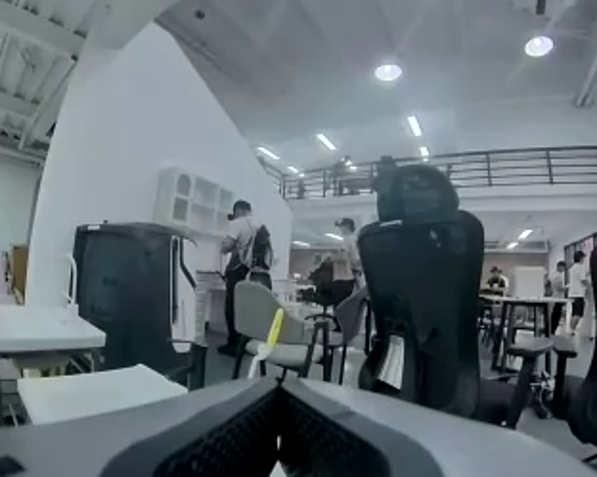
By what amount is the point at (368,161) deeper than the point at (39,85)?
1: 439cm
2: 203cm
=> 1
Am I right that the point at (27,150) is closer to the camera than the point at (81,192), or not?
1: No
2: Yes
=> 1
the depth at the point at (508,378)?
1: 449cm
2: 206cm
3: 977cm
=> 2
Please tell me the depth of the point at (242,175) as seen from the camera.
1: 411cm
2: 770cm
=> 1
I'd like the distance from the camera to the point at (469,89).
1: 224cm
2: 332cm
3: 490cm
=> 3
